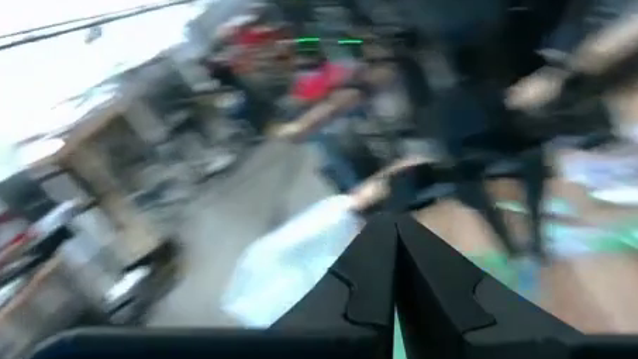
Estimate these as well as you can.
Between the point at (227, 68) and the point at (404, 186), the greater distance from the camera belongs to the point at (227, 68).
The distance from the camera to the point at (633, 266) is 0.4 m.
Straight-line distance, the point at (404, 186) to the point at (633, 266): 0.4 m.
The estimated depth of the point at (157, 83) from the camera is 4.9 m.
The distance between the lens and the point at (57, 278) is 3.8 m.
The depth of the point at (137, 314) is 4.1 m.
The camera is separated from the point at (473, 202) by 0.3 m.
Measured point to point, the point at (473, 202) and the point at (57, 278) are 4.1 m apart.
